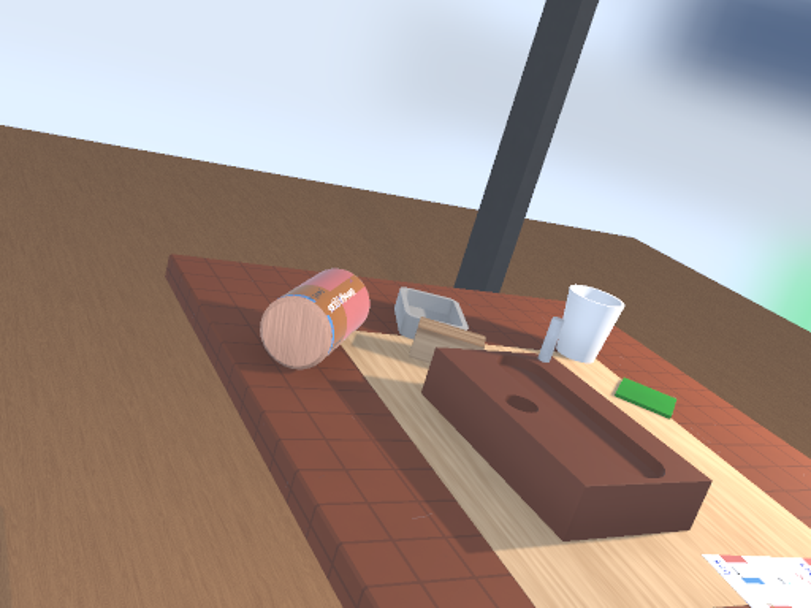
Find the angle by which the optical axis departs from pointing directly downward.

72 degrees

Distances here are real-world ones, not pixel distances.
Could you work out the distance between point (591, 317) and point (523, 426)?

33.7 centimeters

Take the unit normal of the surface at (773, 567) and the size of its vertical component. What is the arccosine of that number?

0 degrees

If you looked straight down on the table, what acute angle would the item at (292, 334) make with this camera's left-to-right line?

75 degrees

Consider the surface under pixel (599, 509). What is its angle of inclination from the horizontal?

90 degrees

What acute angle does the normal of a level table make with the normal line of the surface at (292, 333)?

90 degrees

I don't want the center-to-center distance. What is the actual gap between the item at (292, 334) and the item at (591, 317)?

26.2 centimeters

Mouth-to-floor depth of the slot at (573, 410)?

1.0 centimeters

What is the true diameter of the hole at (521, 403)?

2.9 centimeters

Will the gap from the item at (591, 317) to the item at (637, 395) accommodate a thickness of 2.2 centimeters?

yes

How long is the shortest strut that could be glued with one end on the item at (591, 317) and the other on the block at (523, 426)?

14.8 centimeters

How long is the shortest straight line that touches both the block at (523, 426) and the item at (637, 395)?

11.5 centimeters

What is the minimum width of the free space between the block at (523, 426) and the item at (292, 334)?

8.1 centimeters

